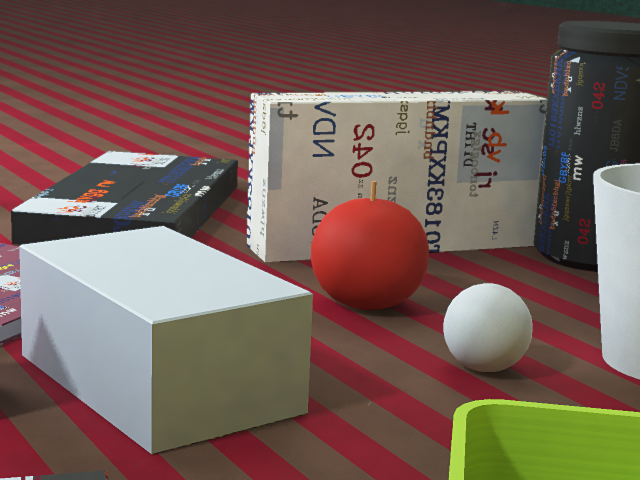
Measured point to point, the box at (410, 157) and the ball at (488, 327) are 210 mm apart.
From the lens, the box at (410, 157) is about 689 mm away.
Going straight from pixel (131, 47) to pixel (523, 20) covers 1281 mm.
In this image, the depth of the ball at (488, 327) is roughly 500 mm.
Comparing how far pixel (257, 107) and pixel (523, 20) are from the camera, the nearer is pixel (257, 107).
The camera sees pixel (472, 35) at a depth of 2296 mm.
